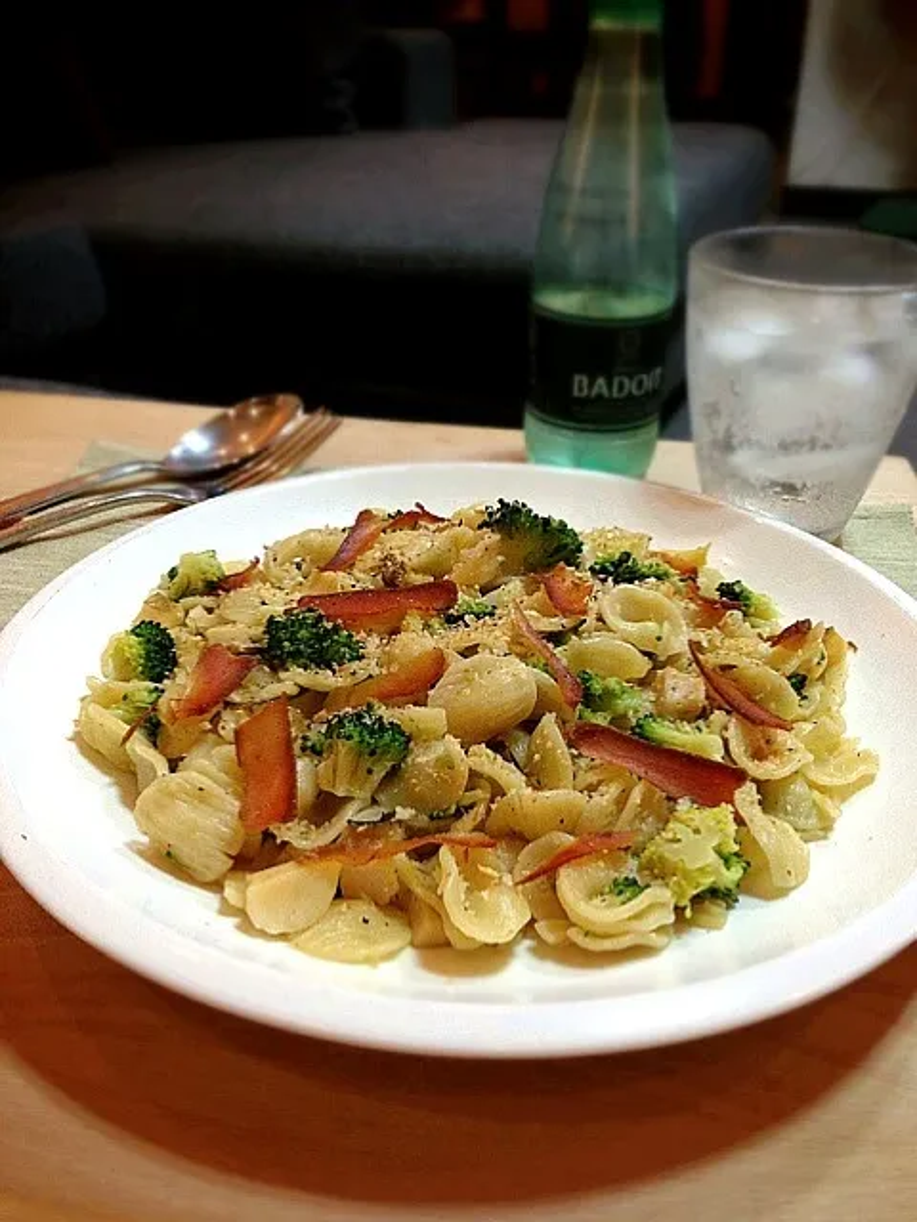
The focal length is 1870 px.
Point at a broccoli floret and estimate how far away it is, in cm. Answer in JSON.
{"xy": [698, 854], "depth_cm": 44.0}
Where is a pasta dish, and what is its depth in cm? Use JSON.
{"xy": [474, 736], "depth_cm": 48.7}
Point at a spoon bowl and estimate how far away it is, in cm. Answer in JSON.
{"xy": [232, 436], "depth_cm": 75.2}
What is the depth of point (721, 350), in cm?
67.3
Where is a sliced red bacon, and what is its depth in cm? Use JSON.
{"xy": [388, 846], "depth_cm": 45.0}
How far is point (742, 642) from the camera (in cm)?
52.9
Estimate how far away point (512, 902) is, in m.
0.44
